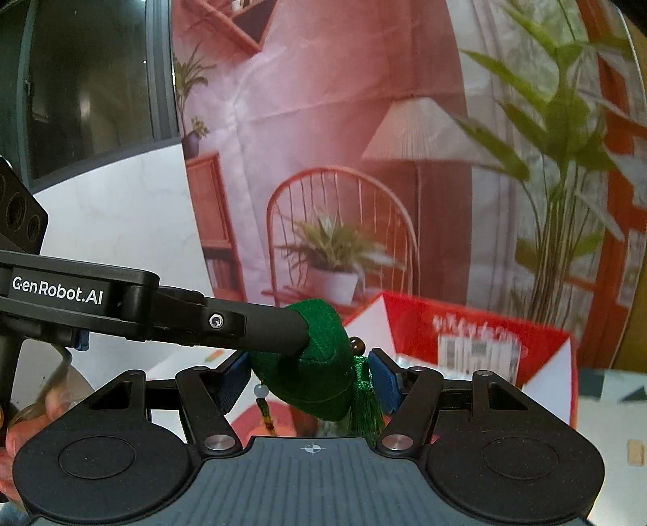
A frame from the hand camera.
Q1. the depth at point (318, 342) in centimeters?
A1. 13.1

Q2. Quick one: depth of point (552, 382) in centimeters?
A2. 25.9

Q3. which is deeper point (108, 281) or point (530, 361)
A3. point (530, 361)

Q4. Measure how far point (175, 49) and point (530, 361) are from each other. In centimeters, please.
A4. 122.8

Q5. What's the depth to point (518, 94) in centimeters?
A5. 34.9

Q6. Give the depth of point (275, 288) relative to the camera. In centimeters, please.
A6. 87.8

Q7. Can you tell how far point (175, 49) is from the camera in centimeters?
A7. 71.2

